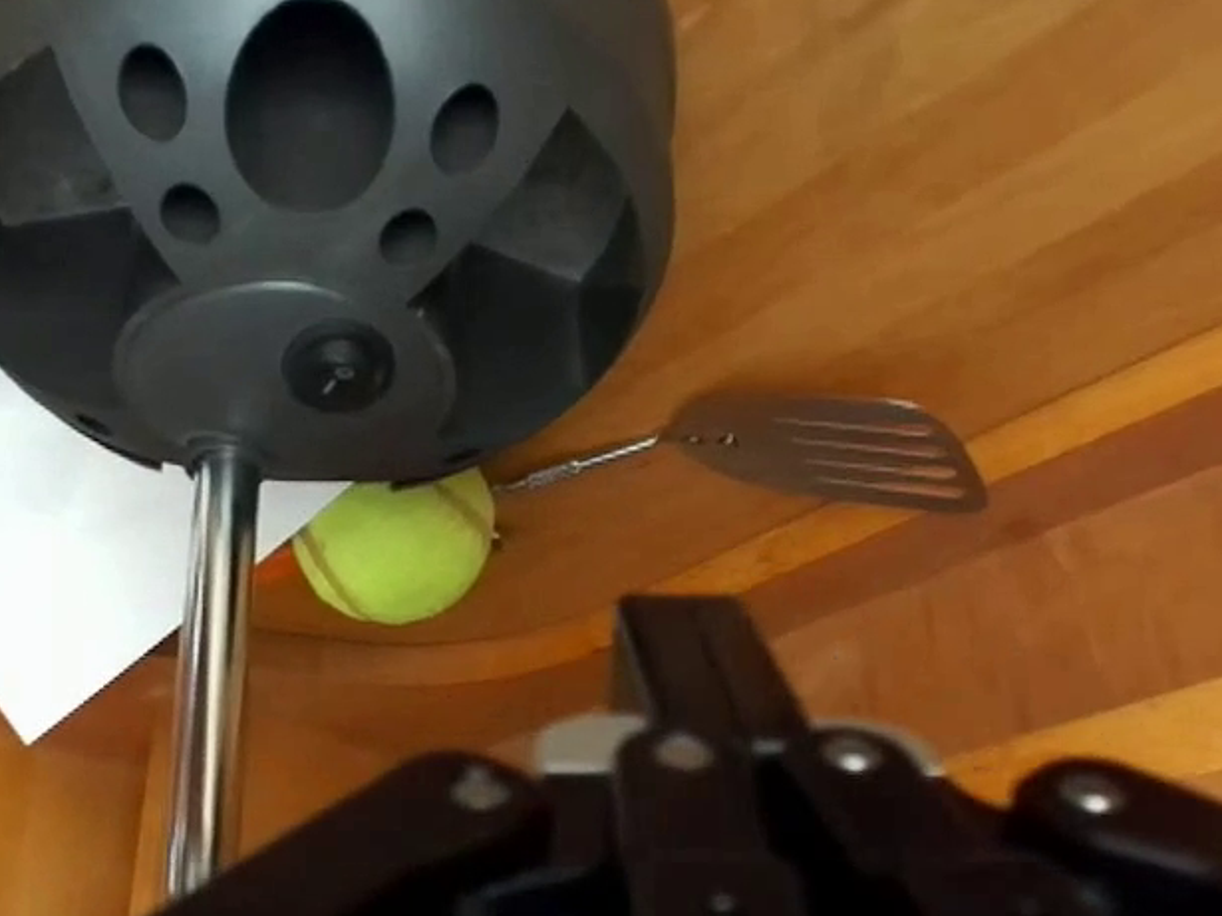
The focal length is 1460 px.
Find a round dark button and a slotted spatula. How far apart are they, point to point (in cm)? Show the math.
Round dark button: at (334, 366), depth: about 28.4 cm
Slotted spatula: at (847, 452), depth: about 44.1 cm
Gap in the image plane: about 14.7 cm
Depth gap = 44.1 - 28.4 = 15.7 cm
Straight-line distance = sqrt(gap in the image plane^2 + depth gap^2) = sqrt(14.7^2 + 15.7^2) = 21.5 cm
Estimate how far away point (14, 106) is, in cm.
31.6
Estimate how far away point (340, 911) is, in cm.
10.4
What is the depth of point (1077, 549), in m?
0.469
